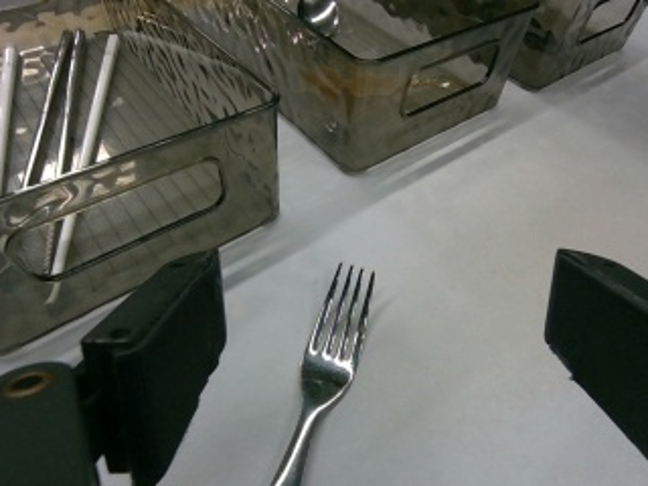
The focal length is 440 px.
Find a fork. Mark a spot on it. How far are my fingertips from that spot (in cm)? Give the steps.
Where the fingertips would meet: pixel (392, 268), depth ≈ 11.2 cm
Fork: pixel (333, 351), depth ≈ 19.9 cm
Forward = object depth - fingertip depth = 19.9 - 11.2 = 8.7 cm
Right of the fingertips ≈ -1.8 cm
Down from the fingertips ≈ 4.3 cm
Straight-line distance = sqrt(forward^2 + right^2 + down^2) = sqrt(8.7^2 + (-1.8)^2 + 4.3^2) = 9.9 cm
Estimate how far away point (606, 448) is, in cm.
18.1
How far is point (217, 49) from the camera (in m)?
0.217
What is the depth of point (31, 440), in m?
0.050
